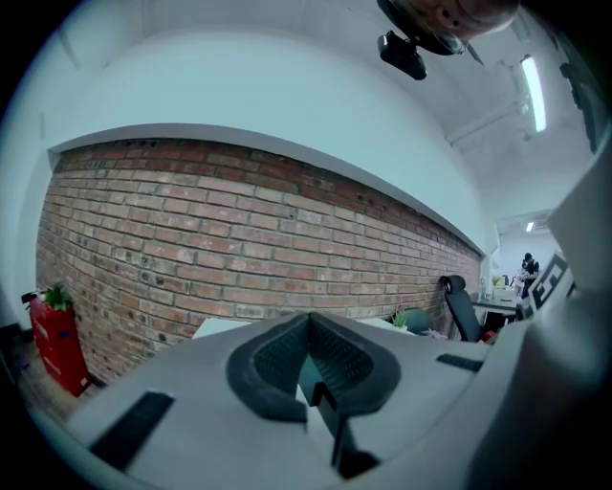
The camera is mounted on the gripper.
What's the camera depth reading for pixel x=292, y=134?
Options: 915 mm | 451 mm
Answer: 451 mm
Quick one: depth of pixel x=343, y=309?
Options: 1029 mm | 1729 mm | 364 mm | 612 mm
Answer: 612 mm
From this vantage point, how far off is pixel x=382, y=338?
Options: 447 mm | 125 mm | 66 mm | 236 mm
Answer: 66 mm
